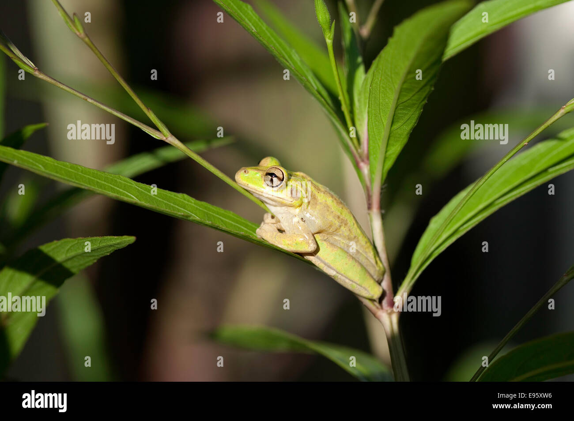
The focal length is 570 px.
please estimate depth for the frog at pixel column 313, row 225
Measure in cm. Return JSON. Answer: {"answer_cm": 15.8}
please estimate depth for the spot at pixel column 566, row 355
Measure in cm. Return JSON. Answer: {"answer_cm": 12.4}
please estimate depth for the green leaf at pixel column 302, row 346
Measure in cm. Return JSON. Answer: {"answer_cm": 16.2}
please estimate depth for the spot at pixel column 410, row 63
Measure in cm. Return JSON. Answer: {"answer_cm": 10.7}
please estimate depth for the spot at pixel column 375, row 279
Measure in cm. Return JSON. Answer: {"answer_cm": 13.7}
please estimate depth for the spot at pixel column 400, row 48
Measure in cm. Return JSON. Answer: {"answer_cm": 10.6}
